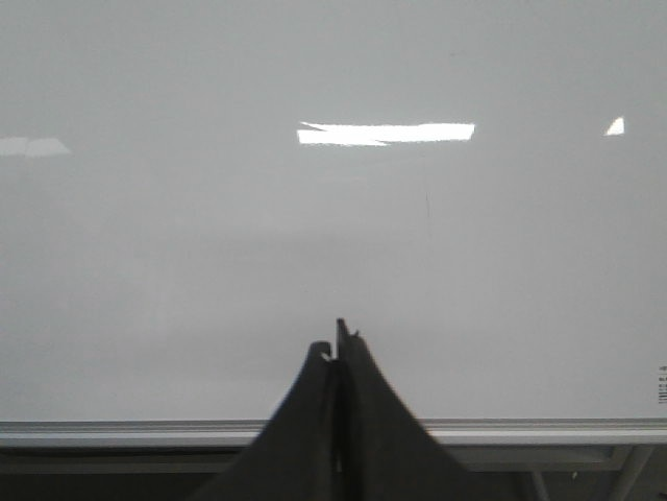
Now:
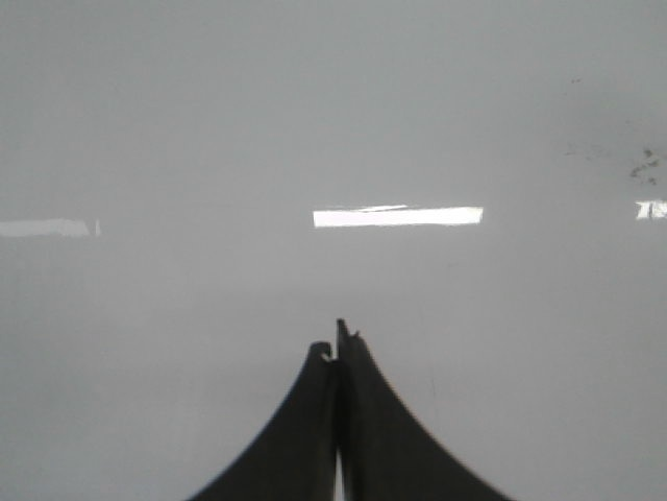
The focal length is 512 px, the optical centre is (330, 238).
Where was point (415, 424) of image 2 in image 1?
on the gripper
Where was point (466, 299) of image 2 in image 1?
[470, 99]
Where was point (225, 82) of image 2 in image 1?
out of view
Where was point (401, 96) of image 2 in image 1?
out of view
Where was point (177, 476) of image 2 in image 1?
[125, 319]
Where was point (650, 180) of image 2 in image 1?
out of view
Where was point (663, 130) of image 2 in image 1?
out of view
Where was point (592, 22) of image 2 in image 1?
out of view
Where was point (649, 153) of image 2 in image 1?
out of view
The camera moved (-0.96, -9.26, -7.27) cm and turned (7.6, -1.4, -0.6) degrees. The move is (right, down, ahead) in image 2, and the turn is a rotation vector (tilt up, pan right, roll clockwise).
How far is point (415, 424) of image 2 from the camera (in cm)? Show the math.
In image 1: it moves with the camera, so can't triangulate
Depth ≈ 7.7 cm
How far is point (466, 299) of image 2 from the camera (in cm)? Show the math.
In image 1: (470, 99)
Lens distortion: small
With the camera's turn undone = (470, 99) rotated by (-7.6, 1.4, 0.6) degrees = (481, 171)
Parallax in y = 171 - 299 = -128 px
Pixels from centre = 171 - 238 = -67 px
Depth = (focal length · move down - pixels from centre · move ahead) / parallax = (512 · (-9.26) - (-67) · (-7.27)) / (-128) = (-4741.12 - 487.09) / (-128) = -5228.21 / (-128) = 40.8 cm
